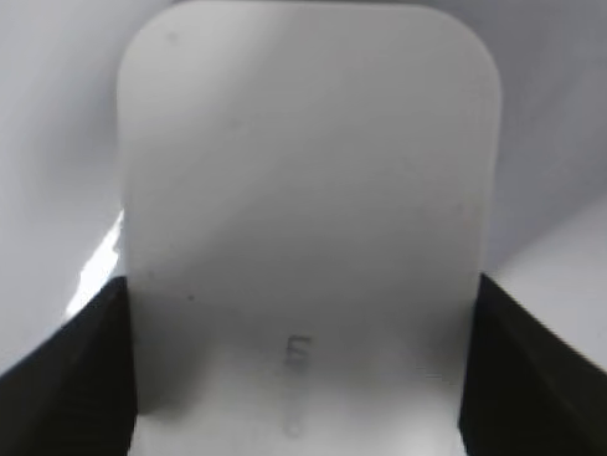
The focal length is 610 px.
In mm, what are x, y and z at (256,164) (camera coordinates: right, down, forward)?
(-7, -10, 95)

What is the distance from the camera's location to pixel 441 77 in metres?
0.09

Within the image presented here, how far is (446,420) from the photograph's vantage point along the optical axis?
0.11 m

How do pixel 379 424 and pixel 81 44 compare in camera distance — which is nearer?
pixel 379 424

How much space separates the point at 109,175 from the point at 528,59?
99mm

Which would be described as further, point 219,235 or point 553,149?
point 553,149

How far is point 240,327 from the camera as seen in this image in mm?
104

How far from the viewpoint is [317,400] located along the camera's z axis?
10.9cm

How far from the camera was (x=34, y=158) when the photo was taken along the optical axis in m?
0.14

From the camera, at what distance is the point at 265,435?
112 millimetres

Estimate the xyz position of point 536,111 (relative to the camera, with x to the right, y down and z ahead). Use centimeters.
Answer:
(5.2, -2.6, 13.5)

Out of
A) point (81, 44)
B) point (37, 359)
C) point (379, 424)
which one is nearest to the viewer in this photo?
point (37, 359)

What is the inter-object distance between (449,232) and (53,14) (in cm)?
9.5

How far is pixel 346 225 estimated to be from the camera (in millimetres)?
98

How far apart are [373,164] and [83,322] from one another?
0.170 feet

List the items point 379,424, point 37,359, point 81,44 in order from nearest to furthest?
point 37,359
point 379,424
point 81,44

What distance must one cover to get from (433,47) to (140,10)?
69 mm

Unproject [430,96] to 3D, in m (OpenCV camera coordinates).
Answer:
(0.019, -0.020, 0.092)

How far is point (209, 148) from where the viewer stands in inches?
3.73

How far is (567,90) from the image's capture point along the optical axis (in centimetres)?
13.3

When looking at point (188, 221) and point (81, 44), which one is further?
point (81, 44)

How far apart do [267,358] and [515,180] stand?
0.245 ft
